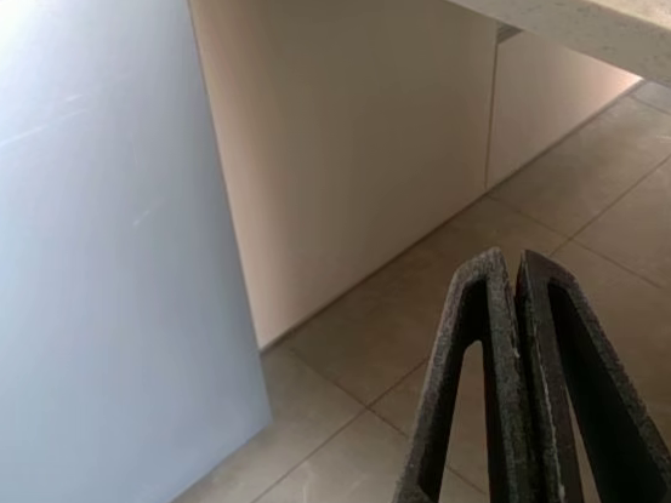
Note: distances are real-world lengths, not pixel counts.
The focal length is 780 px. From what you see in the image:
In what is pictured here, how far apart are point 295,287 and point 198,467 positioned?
1.049ft

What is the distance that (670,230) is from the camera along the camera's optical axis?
5.432 feet

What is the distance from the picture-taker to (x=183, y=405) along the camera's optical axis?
3.675 ft

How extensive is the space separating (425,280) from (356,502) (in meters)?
0.474

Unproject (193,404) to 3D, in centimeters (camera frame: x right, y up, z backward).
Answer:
(-19.7, -21.7, -113.8)

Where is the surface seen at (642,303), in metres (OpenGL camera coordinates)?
(0.616, -0.103, -1.512)

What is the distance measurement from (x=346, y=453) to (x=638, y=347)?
60.2 centimetres

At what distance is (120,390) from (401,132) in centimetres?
61.0

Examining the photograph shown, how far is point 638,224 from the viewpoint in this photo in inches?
65.94

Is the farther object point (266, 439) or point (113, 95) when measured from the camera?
point (266, 439)

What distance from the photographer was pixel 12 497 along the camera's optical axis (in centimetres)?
97.7

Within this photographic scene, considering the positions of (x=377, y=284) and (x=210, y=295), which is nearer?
(x=210, y=295)

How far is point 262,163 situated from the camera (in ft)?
3.702

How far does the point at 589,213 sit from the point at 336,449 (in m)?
0.821

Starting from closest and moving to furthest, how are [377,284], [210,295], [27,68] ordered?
[27,68] → [210,295] → [377,284]

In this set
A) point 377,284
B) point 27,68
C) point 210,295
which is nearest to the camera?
point 27,68

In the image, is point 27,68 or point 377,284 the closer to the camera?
point 27,68

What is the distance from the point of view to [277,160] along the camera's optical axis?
114.4 cm

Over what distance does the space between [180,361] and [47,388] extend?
18.3 cm

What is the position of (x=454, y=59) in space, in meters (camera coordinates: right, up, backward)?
(0.203, 0.324, -1.335)

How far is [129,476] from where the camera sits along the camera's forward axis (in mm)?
1109

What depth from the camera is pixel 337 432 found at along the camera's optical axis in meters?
1.297

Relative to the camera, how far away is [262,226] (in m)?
1.193
